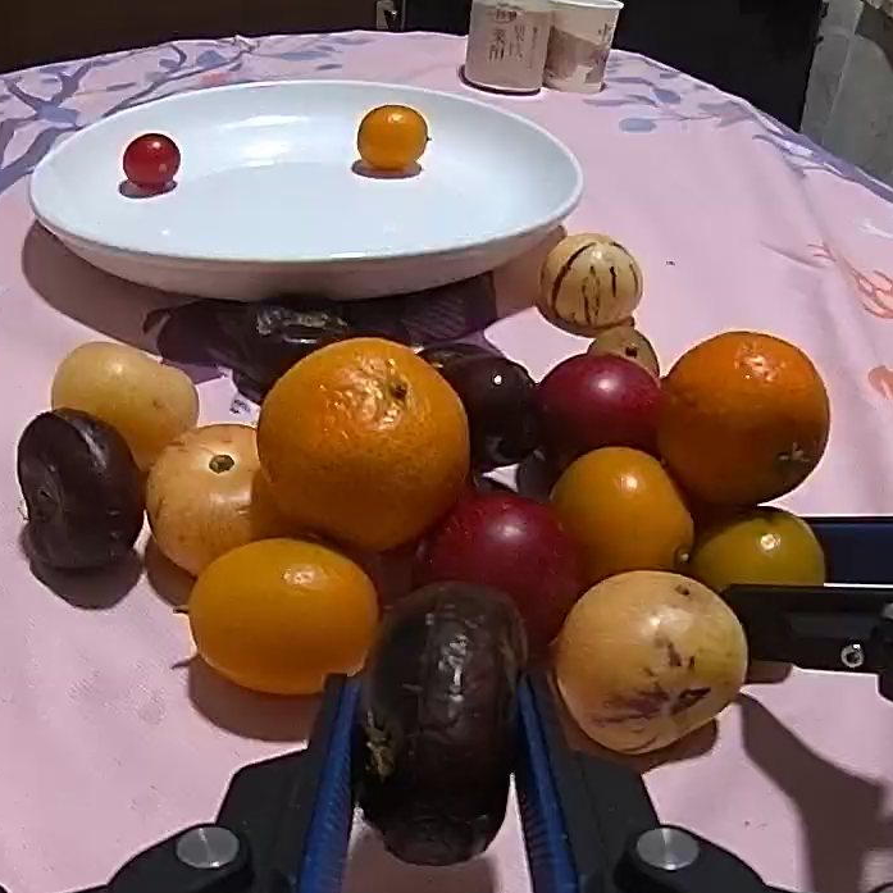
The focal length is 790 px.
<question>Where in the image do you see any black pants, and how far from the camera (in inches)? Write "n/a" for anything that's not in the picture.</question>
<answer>n/a</answer>
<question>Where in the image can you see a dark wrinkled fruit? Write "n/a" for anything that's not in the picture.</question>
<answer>(440, 720)</answer>
